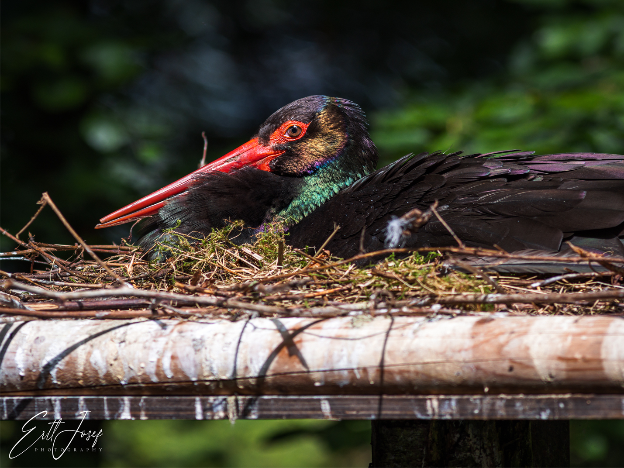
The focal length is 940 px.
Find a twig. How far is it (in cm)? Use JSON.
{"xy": [147, 295], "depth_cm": 87.7}
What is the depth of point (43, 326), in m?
0.926
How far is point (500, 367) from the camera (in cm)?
83.9
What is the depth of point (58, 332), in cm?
92.1
